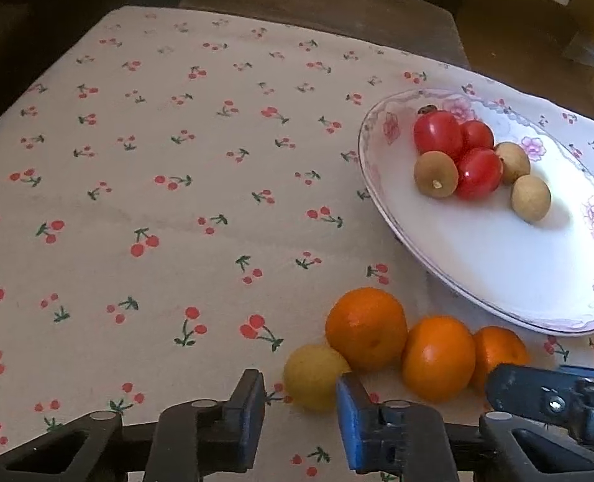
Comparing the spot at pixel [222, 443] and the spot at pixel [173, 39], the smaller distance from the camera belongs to the spot at pixel [222, 443].
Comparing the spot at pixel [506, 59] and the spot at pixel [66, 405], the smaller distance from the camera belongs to the spot at pixel [66, 405].
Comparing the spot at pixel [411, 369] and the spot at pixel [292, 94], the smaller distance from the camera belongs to the spot at pixel [411, 369].
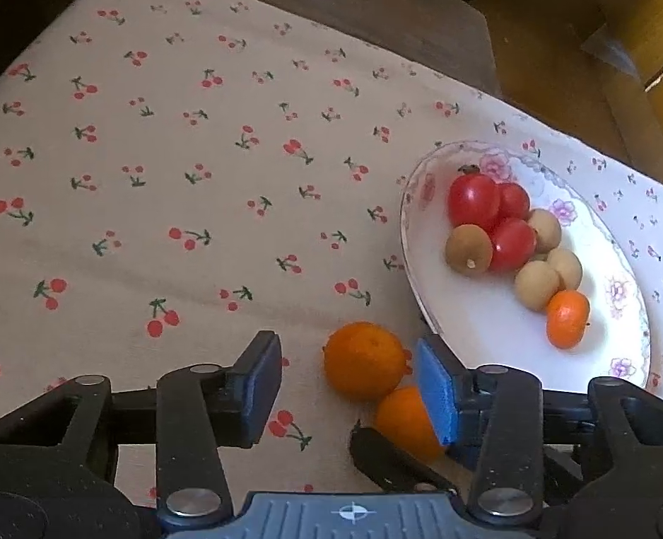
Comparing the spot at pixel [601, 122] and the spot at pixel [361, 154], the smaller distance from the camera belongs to the spot at pixel [361, 154].
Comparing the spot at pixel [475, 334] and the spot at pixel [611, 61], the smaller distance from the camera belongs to the spot at pixel [475, 334].
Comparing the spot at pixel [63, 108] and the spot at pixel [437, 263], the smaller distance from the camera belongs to the spot at pixel [63, 108].
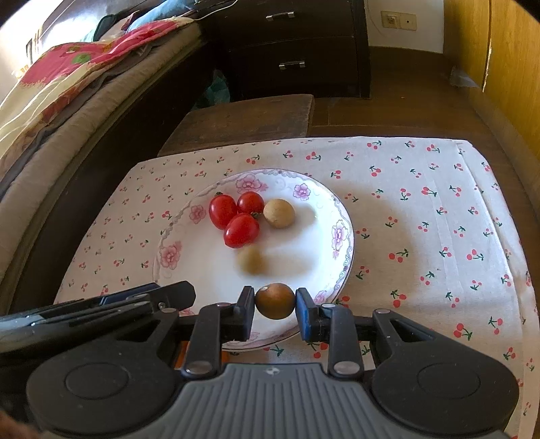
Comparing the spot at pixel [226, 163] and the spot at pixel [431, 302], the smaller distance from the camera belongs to the spot at pixel [431, 302].
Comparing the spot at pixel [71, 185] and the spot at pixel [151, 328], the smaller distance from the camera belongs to the spot at pixel [151, 328].
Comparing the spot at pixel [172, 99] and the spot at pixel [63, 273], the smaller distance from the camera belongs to the spot at pixel [63, 273].
